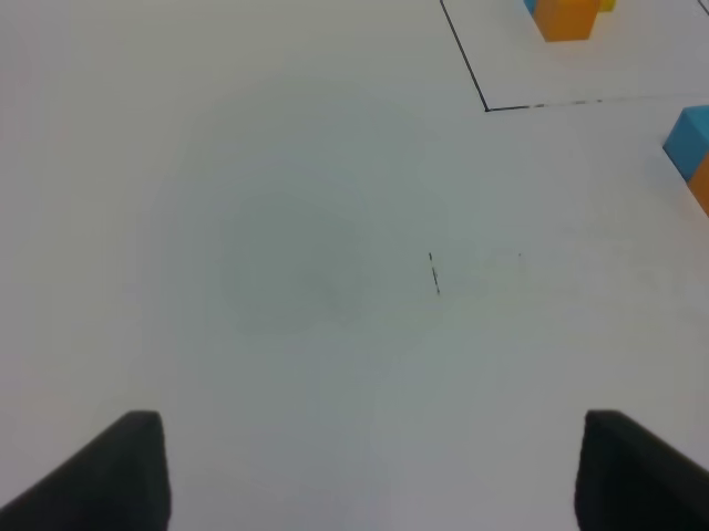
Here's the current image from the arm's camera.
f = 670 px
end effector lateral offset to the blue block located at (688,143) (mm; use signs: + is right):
+233
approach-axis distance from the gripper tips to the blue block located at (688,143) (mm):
379
